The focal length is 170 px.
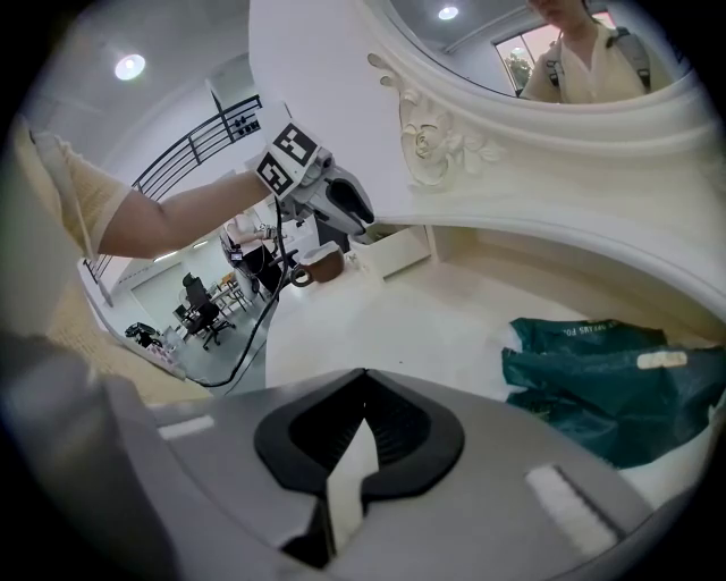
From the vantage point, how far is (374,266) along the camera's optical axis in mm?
259

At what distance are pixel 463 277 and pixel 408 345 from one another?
0.127 m

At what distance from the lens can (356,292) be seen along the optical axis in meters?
0.297

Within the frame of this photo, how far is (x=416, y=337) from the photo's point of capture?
172mm

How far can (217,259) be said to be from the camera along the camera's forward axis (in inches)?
119.55

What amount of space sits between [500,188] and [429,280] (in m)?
0.172

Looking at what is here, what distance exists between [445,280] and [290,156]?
0.265 m

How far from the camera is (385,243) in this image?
0.816 ft

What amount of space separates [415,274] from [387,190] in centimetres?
35.7

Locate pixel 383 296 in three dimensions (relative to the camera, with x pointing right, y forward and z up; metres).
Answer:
(0.026, 0.254, -0.015)

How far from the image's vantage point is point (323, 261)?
1.162 ft

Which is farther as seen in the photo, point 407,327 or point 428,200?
point 428,200

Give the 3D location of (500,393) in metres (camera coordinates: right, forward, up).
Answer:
(0.098, 0.095, -0.078)

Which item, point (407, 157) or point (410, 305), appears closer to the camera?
point (410, 305)

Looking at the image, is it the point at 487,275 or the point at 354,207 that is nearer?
the point at 487,275

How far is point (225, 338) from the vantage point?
2.506 meters

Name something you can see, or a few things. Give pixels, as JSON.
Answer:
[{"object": "crumpled green pouch", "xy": [601, 380]}]

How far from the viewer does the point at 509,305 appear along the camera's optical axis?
151 millimetres
